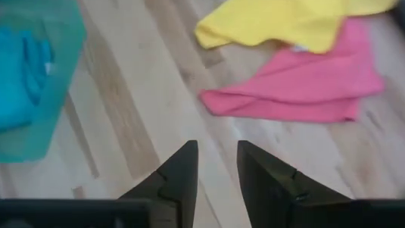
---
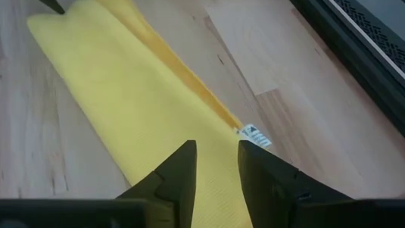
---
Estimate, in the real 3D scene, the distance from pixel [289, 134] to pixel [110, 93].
Just about 16.1 centimeters.
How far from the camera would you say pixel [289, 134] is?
Looks like 20.9 centimeters.
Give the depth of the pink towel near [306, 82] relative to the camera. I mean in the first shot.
Around 40.4 centimeters.
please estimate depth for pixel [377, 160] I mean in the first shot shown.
Its depth is about 39.9 centimeters.
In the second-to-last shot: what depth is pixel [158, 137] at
I'd estimate 38.5 centimeters.
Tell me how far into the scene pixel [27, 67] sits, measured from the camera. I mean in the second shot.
Close to 24.4 centimeters.
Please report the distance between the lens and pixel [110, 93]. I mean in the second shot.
The depth is 22.1 centimeters.
